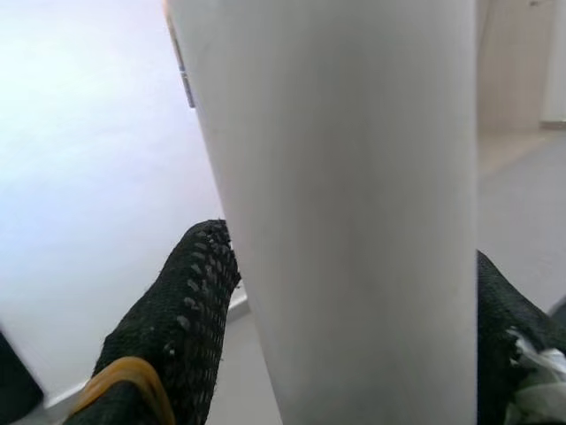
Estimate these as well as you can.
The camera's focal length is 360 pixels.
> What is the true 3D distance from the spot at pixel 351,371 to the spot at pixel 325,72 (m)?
roughly 0.046 meters
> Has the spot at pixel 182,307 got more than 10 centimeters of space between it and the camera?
no
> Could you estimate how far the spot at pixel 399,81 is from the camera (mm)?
roughly 46 millimeters
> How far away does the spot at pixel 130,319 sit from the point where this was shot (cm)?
roughly 6.0 centimeters
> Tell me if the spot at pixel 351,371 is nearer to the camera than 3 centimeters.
no
